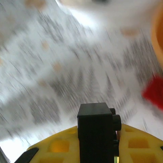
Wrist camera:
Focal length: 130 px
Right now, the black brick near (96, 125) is 2.4 cm from the gripper tips.
